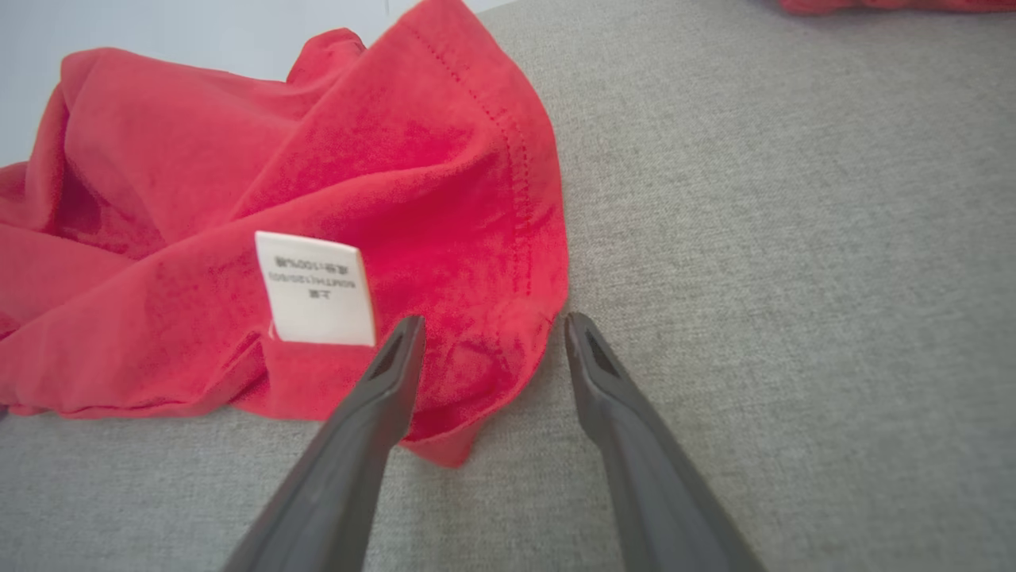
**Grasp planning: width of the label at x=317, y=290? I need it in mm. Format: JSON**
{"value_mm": 27}

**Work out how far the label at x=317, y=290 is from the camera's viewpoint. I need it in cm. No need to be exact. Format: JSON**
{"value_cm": 10}

